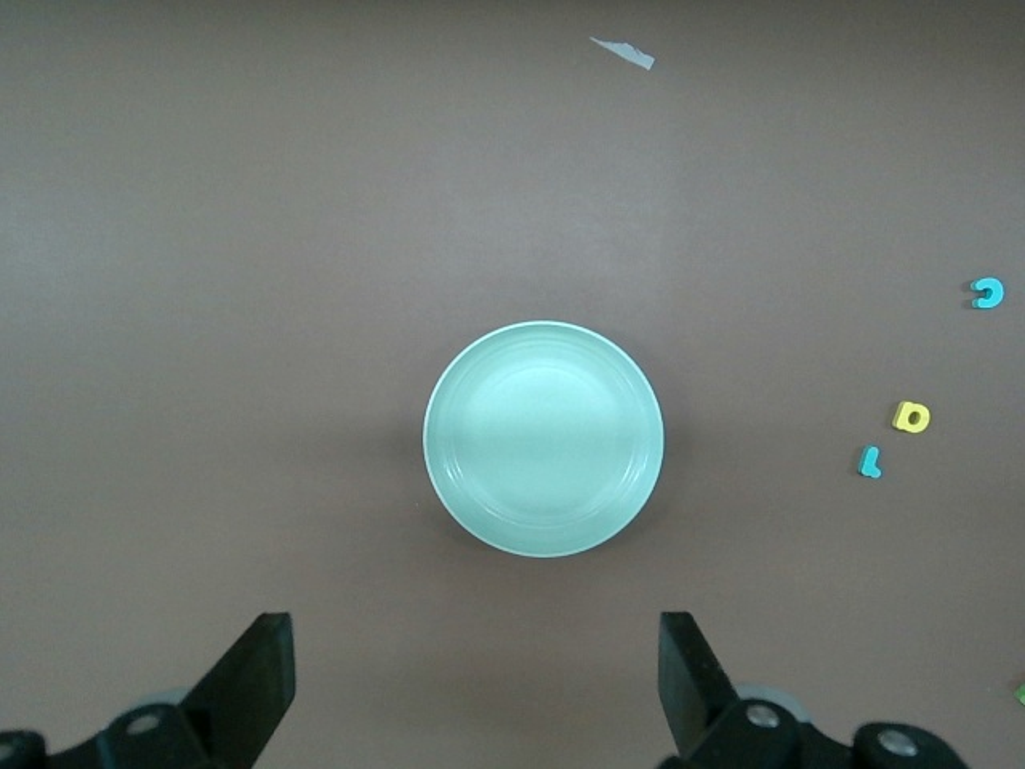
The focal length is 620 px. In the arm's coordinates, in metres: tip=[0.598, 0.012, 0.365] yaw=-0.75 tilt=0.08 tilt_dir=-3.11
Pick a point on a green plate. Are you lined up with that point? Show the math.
Green plate: at (542, 423)
Where the gripper would land: (529, 403)
Gap right in the image: about 0.011 m
Gap up in the image: about -0.017 m
Image right, in the arm's axes = (cos(yaw), sin(yaw)) = (cos(-0.75), sin(-0.75)) = (0.732, -0.682)
Image up, in the arm's axes = (-sin(yaw), cos(yaw)) = (0.682, 0.732)
Move = gap right * image right + gap up * image up = 0.011 * (0.732, -0.682) + (-0.017) * (0.682, 0.732) = (-0.004, -0.020) m
Target = tip + move = (0.598, 0.012) + (-0.004, -0.020) = (0.594, -0.008) m
Distance to move = sqrt((-0.004)^2 + (-0.020)^2) = 0.02040 m
Lined up (within 0.02 m)? 0.02040 >= 0.02, so no
